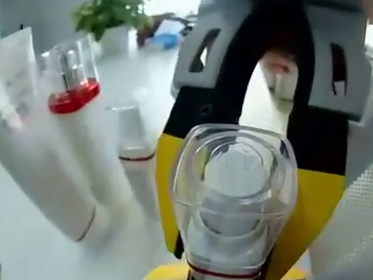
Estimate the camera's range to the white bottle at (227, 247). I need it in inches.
Roughly 2.1 inches

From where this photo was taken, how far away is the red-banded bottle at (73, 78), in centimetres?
Roughly 12.9 centimetres

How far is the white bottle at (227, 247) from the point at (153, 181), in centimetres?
Roughly 10.3 centimetres

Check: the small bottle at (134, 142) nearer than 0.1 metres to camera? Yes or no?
No

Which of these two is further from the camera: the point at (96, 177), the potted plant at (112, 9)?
The potted plant at (112, 9)

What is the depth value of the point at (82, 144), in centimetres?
Roughly 14.5 centimetres

